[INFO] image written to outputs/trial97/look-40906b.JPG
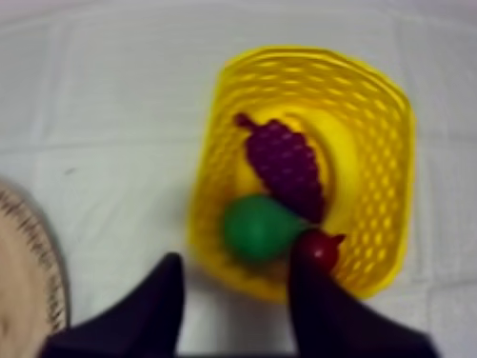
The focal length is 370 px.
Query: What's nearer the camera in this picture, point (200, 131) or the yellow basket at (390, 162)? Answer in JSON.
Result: {"estimate": "yellow basket at (390, 162)"}
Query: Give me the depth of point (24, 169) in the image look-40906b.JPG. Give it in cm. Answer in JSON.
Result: {"estimate_cm": 40.0}
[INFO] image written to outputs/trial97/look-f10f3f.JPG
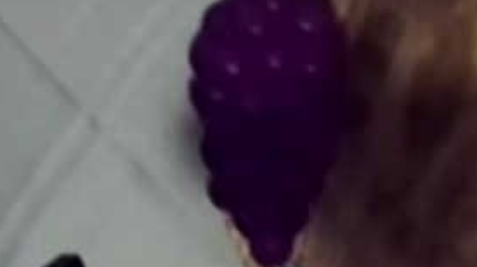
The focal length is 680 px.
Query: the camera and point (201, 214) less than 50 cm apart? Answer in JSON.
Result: {"estimate": true}
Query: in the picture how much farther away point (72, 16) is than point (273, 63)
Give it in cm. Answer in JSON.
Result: {"estimate_cm": 9.1}
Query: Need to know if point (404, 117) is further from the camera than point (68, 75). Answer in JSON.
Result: {"estimate": false}
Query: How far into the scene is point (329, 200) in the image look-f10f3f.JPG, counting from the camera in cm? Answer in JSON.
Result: {"estimate_cm": 29.5}
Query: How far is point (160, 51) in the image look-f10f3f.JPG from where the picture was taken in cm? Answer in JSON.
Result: {"estimate_cm": 32.2}
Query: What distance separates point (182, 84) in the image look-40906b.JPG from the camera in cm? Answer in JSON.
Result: {"estimate_cm": 41.3}
